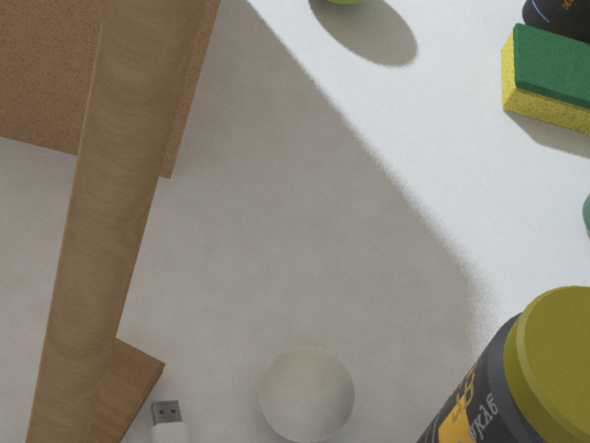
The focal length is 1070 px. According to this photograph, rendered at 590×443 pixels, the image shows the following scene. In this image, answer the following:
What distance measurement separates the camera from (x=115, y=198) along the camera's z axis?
281 mm

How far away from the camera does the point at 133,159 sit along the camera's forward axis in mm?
271

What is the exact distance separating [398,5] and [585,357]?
40.4cm

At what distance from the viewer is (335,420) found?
46.7 centimetres

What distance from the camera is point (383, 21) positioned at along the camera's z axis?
714 millimetres

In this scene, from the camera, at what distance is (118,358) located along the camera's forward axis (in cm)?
47.7

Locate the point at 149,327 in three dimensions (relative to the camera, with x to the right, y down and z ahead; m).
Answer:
(-0.069, 0.050, 0.507)

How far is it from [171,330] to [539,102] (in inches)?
11.79

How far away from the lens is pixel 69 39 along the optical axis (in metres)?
0.505

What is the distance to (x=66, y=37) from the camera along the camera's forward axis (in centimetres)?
50.5

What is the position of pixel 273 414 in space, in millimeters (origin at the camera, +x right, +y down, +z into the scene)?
(-9, 84, 467)

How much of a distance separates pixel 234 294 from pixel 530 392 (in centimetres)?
20.2

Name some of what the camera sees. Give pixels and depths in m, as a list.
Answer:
- sponge (573, 84): 0.681 m

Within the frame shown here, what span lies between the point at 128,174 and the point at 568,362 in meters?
0.180

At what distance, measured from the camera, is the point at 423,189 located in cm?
62.0
